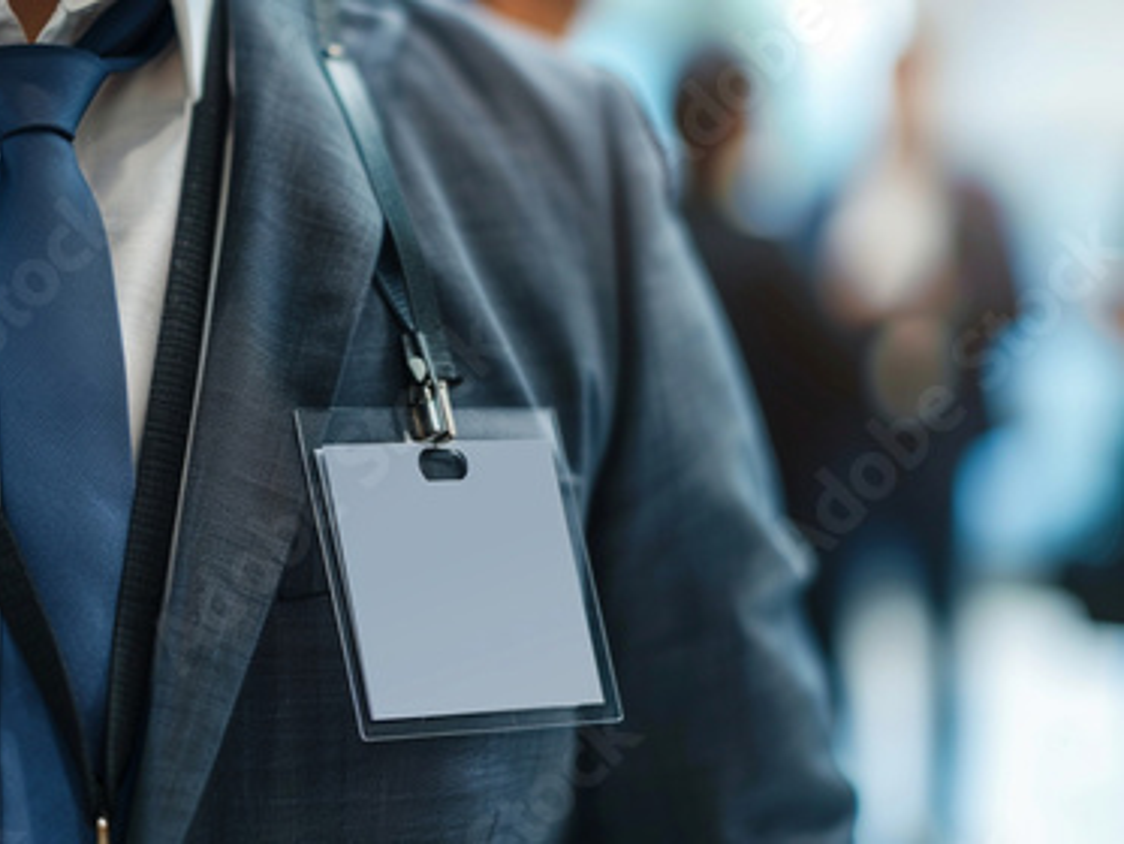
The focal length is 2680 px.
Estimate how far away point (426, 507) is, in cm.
88.5
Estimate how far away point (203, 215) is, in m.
0.911
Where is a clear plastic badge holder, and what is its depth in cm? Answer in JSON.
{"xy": [456, 574], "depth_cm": 88.1}
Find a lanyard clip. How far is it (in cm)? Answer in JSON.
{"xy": [429, 396], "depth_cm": 89.8}
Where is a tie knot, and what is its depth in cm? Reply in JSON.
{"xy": [25, 85], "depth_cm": 89.5}
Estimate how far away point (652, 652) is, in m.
0.979
